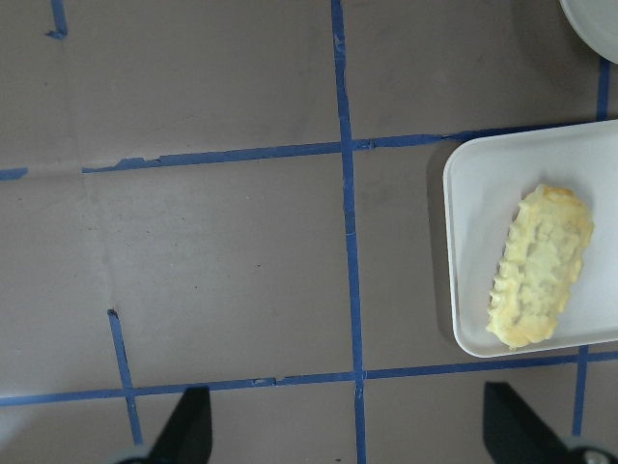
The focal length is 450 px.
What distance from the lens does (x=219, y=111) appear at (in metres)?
0.41

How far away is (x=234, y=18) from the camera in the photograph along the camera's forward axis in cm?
39.1

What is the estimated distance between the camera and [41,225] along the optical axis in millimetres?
432

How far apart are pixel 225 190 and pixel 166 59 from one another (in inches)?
4.98

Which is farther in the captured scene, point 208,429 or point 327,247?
point 327,247

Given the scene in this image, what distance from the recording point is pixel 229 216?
43.2 cm

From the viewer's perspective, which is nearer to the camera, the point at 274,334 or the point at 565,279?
the point at 565,279

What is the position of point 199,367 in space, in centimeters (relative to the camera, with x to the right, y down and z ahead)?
(-11.7, 14.2, 46.9)

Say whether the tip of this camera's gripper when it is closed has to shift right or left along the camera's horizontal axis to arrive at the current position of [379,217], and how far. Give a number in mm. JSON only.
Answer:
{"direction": "right", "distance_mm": 54}

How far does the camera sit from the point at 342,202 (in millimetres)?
429

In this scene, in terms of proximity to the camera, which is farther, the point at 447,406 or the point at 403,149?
the point at 447,406

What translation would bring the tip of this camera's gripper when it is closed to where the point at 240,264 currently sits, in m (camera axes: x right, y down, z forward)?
(-0.081, -0.026, 0.283)

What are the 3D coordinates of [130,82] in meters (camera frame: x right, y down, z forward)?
(-0.162, -0.134, 0.402)

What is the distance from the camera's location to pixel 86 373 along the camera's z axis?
47.0 cm

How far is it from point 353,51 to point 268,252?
201mm

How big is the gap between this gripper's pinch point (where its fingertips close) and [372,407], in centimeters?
35.1

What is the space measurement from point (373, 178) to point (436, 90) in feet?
0.32

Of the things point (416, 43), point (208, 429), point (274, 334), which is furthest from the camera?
point (274, 334)

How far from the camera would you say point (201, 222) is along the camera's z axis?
0.43m

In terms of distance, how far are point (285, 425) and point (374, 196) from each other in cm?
26.5

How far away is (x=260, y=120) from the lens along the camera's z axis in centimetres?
41.1

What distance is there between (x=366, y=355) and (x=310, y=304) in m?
0.08

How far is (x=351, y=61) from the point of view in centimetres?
40.0

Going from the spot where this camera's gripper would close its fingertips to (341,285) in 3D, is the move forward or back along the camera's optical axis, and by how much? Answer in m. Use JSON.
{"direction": "forward", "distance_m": 0.289}

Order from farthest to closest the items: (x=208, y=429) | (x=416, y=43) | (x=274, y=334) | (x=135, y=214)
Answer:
(x=274, y=334) → (x=135, y=214) → (x=416, y=43) → (x=208, y=429)

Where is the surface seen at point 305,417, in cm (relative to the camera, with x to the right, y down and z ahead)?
(-0.6, 19.9, 48.3)

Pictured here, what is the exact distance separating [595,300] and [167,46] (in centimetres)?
47.8
